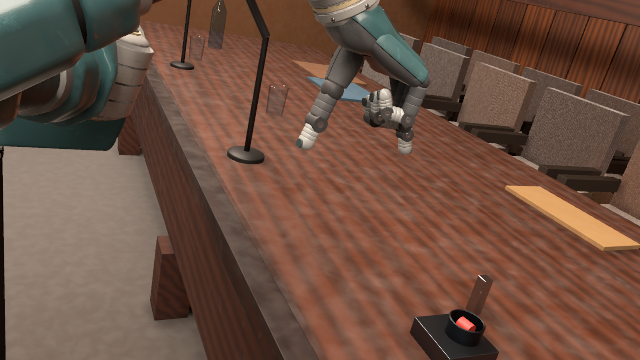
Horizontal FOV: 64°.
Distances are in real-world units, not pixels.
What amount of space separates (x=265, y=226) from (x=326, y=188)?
0.293 metres

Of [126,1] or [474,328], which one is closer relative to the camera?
[126,1]

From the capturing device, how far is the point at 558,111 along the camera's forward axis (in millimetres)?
2753

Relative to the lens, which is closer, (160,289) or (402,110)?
(402,110)

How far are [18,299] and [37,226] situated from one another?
1.683 ft

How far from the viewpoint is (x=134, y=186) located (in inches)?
108.93

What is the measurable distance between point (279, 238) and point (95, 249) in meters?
1.445

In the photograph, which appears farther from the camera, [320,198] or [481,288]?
[320,198]

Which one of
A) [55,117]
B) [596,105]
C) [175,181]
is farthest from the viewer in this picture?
[596,105]

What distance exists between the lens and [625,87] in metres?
3.272

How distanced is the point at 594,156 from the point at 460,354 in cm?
218.2

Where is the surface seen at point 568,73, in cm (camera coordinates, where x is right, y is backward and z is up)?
(175.2, -364.3, 75.1)

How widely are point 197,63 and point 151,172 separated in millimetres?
533

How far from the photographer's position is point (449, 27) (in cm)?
478.2

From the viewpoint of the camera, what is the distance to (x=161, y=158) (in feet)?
6.632

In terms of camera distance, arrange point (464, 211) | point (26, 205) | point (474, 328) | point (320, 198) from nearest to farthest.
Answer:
1. point (474, 328)
2. point (320, 198)
3. point (464, 211)
4. point (26, 205)

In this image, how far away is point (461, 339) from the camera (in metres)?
0.766

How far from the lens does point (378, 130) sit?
1.929 m

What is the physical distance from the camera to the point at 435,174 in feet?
5.222

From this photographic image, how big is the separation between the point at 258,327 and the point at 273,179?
19.16 inches

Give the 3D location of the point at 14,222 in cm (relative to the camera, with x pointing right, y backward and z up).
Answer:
(-131.1, -221.8, -18.2)

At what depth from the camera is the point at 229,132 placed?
154.2 cm

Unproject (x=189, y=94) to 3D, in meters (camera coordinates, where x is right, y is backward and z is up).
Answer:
(-0.462, -1.831, 0.303)
